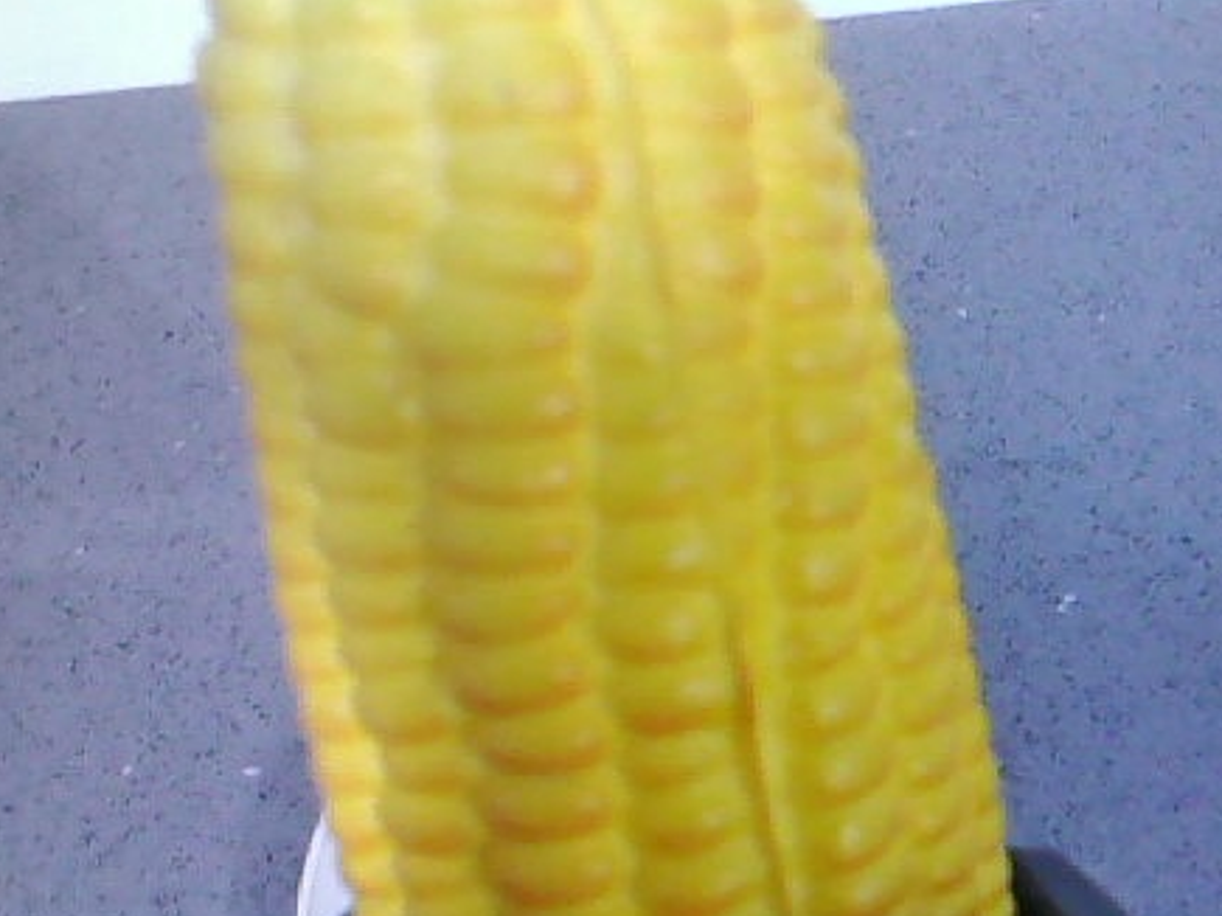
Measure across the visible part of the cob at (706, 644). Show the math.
Real size: about 4.4 cm
Opposite edges: (307, 725), (960, 594)
Apparent size = sqrt((960 - 307)^2 + (725 - 594)^2) = 666 px
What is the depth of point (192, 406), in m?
0.49
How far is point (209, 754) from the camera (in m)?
0.43
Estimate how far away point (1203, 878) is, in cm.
38.5
